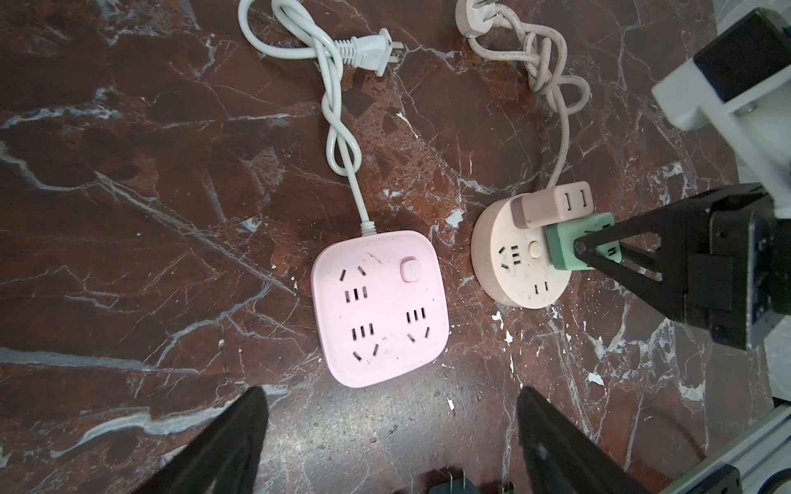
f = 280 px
When the green plug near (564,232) is pulled away from the pink square socket, which side of the green plug goes first, left or right? Right.
A guess about which side of the green plug the pink square socket is on turned out correct. Which side was guessed, right or left? Left.
If the camera were rotated 180 degrees about its viewing axis, would the round beige socket hub appear to the right of the gripper? No.
To push the round beige socket hub off the farther of the photo's left and right edges, which side of it do I poke, right or left? Right.
